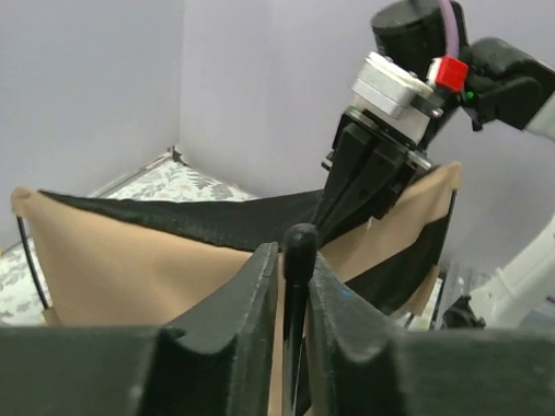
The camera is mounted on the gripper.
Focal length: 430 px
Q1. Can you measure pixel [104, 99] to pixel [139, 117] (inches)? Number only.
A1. 4.6

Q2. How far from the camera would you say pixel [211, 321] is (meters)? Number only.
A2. 0.082

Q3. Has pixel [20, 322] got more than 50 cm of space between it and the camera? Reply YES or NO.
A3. YES

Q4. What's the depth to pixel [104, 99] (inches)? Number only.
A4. 34.0

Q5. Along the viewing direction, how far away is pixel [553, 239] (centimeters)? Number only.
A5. 52.0

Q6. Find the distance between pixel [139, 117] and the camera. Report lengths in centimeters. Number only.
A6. 97.5

